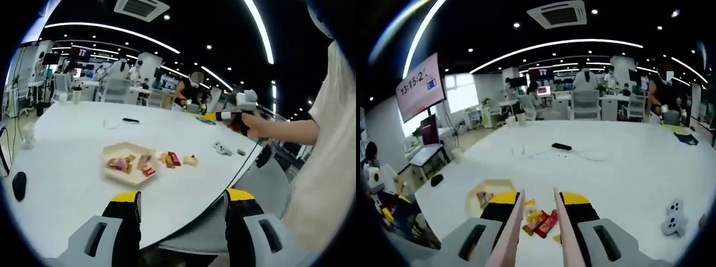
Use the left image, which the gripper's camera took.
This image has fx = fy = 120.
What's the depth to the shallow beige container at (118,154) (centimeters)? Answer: Roughly 40.1 centimeters
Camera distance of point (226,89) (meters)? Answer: Roughly 5.124 meters
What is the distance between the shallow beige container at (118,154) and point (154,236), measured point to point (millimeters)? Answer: Roughly 318 millimeters
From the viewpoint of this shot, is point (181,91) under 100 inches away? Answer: Yes
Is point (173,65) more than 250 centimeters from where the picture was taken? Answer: Yes
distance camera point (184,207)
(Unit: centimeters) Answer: Roughly 29.8 centimeters
